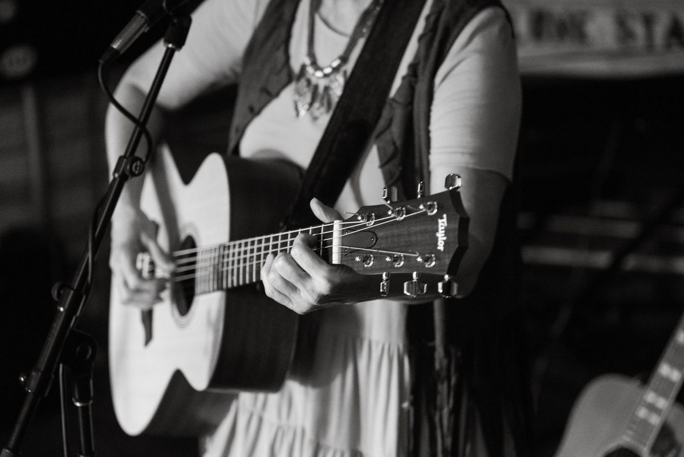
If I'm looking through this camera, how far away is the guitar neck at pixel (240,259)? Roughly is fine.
Approximately 1.6 m.
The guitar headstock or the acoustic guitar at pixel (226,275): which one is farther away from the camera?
The acoustic guitar.
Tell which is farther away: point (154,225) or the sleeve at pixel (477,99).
Point (154,225).
